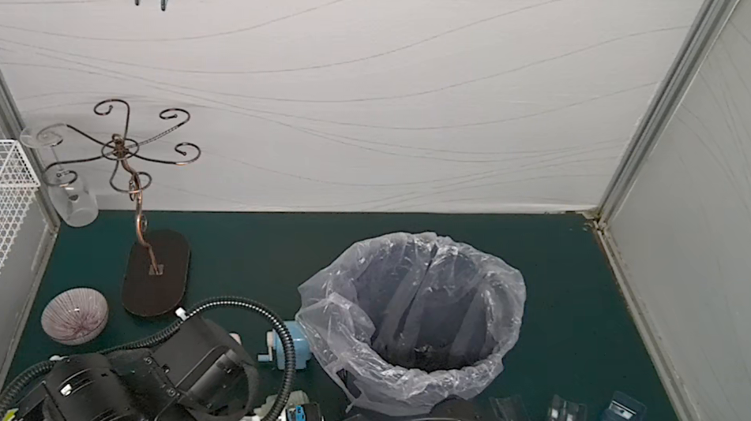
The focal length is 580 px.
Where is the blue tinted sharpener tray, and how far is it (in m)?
(623, 409), 0.949 m
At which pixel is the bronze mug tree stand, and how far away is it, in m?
(158, 263), 1.113 m
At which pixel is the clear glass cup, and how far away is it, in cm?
(68, 195), 98.7 cm
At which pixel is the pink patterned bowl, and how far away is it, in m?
(73, 315), 1.047 m
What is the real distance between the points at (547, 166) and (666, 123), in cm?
21.4
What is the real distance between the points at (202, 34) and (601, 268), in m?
0.88
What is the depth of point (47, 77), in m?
1.01
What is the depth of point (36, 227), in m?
1.22
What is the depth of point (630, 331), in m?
1.06
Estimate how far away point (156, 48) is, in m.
0.97
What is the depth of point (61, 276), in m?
1.14
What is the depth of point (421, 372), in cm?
66.7
